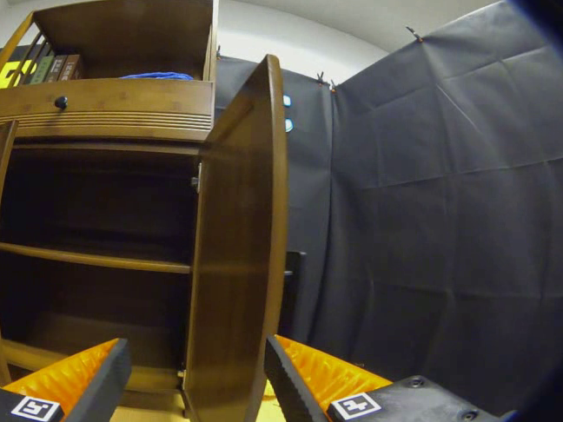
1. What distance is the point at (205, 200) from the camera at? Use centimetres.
39.1 centimetres
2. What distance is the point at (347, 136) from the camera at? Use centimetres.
123.3 centimetres
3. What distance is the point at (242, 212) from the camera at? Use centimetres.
23.8 centimetres
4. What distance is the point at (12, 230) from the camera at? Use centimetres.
51.6 centimetres
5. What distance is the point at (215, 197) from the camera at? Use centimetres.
33.8 centimetres
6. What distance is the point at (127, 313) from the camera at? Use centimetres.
70.5 centimetres
